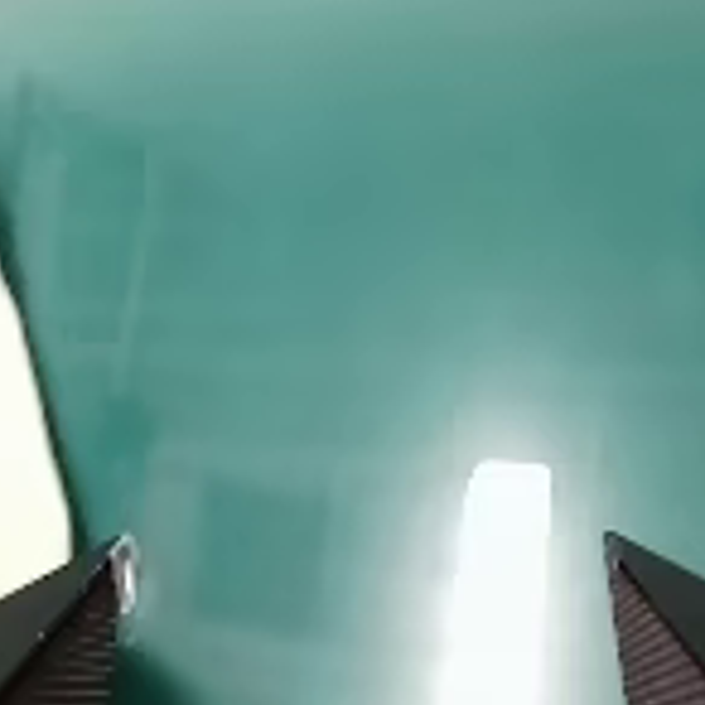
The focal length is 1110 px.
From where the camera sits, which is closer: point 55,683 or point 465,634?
point 55,683

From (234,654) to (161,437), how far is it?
0.308 ft

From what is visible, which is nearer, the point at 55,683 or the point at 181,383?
the point at 55,683

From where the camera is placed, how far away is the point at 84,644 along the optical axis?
14.6 centimetres

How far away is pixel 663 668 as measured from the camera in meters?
0.144

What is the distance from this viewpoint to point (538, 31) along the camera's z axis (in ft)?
1.367

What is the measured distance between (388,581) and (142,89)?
0.819ft

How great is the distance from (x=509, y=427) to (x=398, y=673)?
95 millimetres

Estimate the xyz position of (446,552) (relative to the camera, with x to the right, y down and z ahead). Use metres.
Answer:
(0.033, 0.071, 0.388)

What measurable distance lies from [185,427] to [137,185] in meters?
0.114

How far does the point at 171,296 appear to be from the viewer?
0.464 m

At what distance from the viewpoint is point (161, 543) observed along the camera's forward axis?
441 millimetres

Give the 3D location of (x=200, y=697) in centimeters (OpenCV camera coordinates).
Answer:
(-5.8, 13.3, 41.8)

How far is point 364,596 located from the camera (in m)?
0.399

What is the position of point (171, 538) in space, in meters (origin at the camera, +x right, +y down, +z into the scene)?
(-0.073, 0.075, 0.439)

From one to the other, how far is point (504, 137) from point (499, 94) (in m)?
0.018

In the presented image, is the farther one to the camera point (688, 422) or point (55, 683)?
point (688, 422)

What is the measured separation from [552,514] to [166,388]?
0.171 metres

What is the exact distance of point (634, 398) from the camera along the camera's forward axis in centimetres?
36.8

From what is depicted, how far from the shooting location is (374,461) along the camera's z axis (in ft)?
1.341

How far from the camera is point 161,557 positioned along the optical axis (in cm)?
44.0
